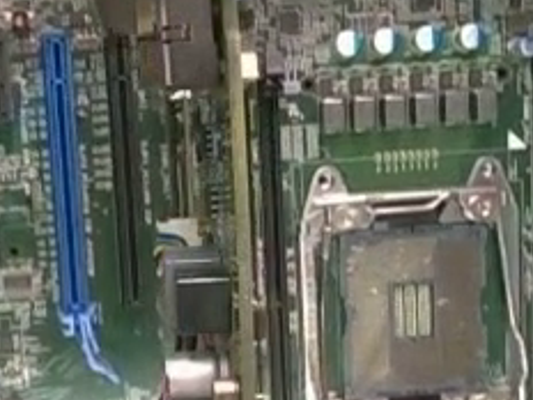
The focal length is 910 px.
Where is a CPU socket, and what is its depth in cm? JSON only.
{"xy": [414, 297], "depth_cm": 31.1}
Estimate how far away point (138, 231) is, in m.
0.30
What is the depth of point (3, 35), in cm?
29.7
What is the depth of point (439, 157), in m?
0.31
